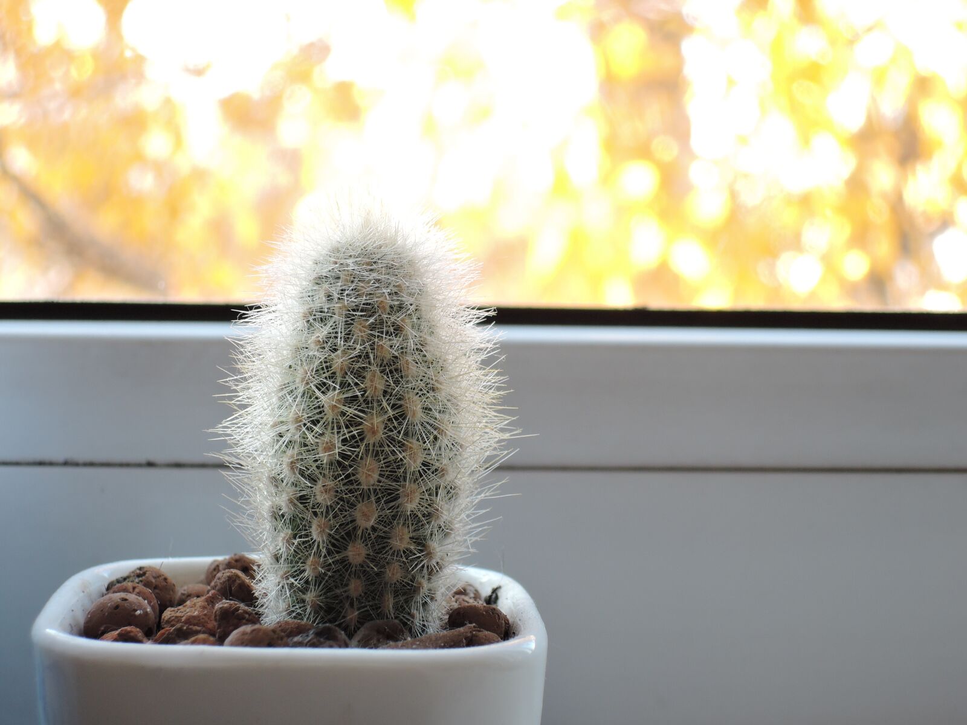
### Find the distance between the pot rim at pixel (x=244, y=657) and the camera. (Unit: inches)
7.4 inches

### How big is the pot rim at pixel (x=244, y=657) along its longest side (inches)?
2.9 inches

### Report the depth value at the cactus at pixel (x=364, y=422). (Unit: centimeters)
20.2 centimeters

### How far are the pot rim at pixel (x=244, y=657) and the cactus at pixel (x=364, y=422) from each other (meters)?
0.038 meters

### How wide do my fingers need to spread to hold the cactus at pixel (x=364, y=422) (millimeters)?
43 millimeters

